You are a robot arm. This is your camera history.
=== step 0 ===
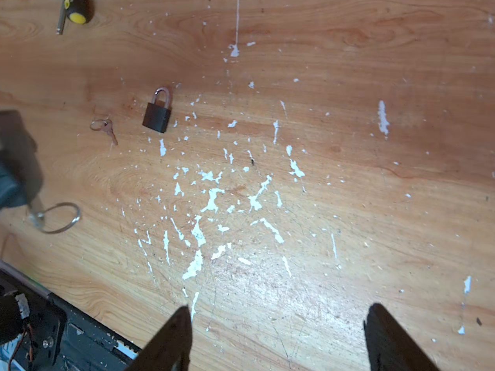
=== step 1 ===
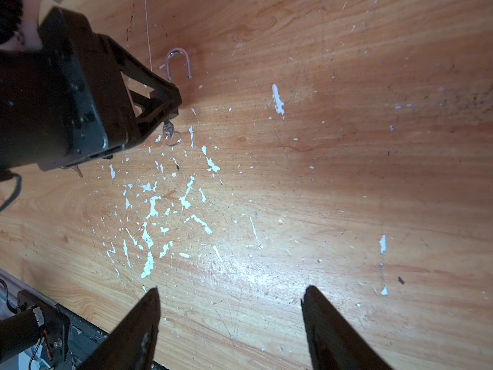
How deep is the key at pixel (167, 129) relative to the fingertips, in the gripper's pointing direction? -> 0.175 m
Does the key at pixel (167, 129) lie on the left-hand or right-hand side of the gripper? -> left
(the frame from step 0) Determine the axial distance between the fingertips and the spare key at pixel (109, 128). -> 0.290 m
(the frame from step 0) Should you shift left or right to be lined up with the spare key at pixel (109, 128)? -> left
